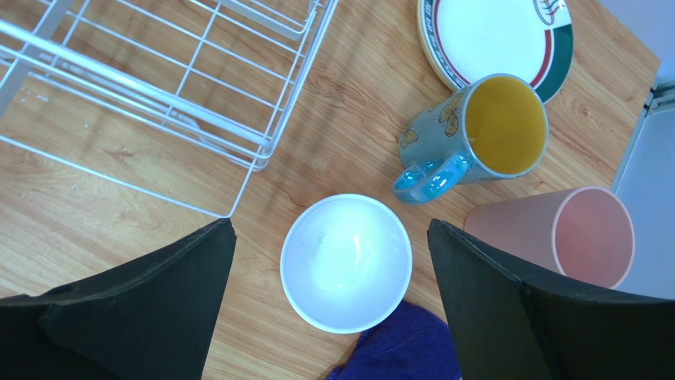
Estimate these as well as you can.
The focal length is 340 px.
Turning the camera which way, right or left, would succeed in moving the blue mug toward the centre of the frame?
Right.

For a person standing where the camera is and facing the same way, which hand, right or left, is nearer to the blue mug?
Right.

